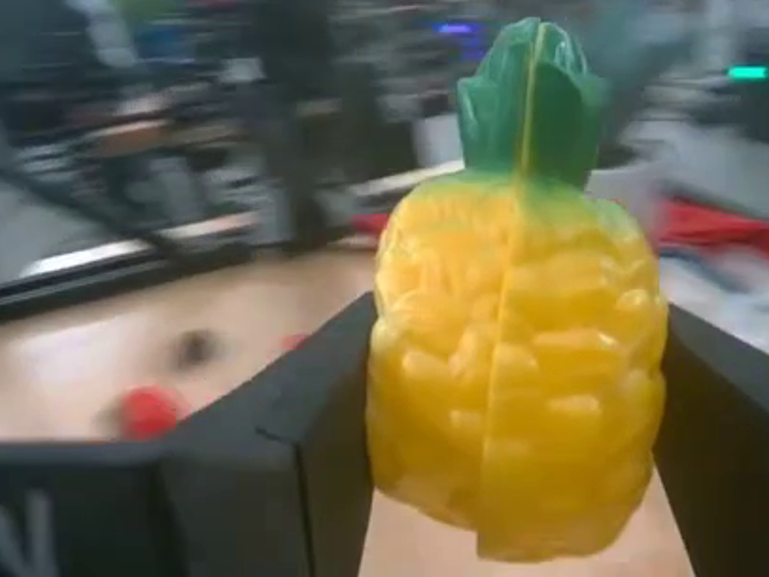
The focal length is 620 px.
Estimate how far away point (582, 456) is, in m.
0.078
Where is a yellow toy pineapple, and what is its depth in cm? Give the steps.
Position in the image: (518, 305)
Opposite edges: (374, 286), (661, 294)
Span in pixels = √((661 − 374)² + (294 − 286)²) = 287 px
Real span ≈ 4.1 cm
Depth = focal length × real span / span in pixels = 620 × 4.1 / 287 = 8.9 cm
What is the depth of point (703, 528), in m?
0.079
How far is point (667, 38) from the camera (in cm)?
51.7
